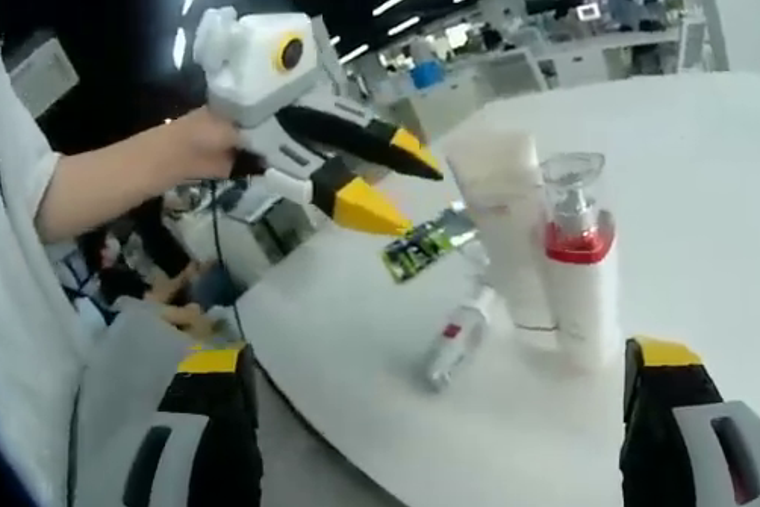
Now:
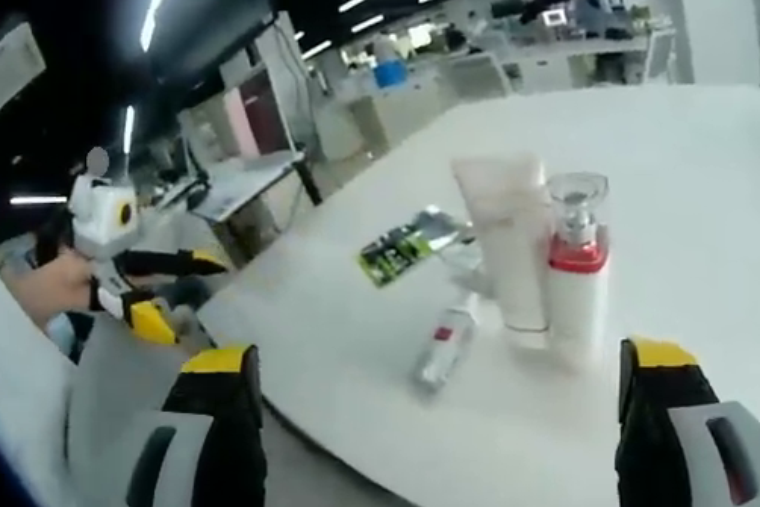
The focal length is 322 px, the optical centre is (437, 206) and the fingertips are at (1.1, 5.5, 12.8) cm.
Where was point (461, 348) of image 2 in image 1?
[470, 346]
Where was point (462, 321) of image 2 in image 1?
[471, 318]
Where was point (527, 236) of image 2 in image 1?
[523, 224]
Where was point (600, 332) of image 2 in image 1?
[609, 329]
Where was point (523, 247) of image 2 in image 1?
[520, 236]
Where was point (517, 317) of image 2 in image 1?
[524, 313]
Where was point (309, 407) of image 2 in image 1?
[322, 406]
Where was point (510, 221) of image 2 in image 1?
[506, 208]
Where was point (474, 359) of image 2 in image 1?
[484, 359]
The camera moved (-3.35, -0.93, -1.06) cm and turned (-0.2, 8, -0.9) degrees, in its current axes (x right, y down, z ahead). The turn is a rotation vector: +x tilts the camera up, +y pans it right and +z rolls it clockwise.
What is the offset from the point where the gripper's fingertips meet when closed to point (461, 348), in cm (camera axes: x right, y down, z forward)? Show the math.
Same point in image 1: (470, 346)
Lens distortion: small
With the camera's turn undone = (470, 346) rotated by (0.2, -8, 0.9) degrees = (423, 344)
Disparity in x = 423 - 461 = -38 px
Pixels from centre = 423 - 437 = -14 px
Depth = (focal length * move right - pixels from centre * move ahead) / disparity = (322 * (-3.35) - (-14) * (-1.06)) / (-38) = (-1078.7 - 14.84) / (-38) = -1093.54 / (-38) = 28.8 cm
Right of the camera ~ 2.3 cm
Down from the camera ~ 13.6 cm
Offset = (right, down, depth) - fingertips = (2.3, 13.6, 28.8) - (1.1, 5.5, 12.8) = (1.2, 8.1, 16.0) cm
Between the fingers? no
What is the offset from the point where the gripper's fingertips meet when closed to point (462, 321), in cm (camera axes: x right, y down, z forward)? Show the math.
Same point in image 1: (471, 318)
Lens distortion: small
With the camera's turn undone = (471, 318) rotated by (0.2, -8, 0.9) degrees = (424, 316)
Disparity in x = 424 - 462 = -38 px
Pixels from centre = 424 - 437 = -13 px
Depth = (focal length * move right - pixels from centre * move ahead) / disparity = (322 * (-3.35) - (-13) * (-1.06)) / (-38) = (-1078.7 - 13.78) / (-38) = -1092.48 / (-38) = 28.7 cm
Right of the camera ~ 2.3 cm
Down from the camera ~ 10.8 cm
Offset = (right, down, depth) - fingertips = (2.3, 10.8, 28.7) - (1.1, 5.5, 12.8) = (1.2, 5.3, 15.9) cm
Between the fingers? no
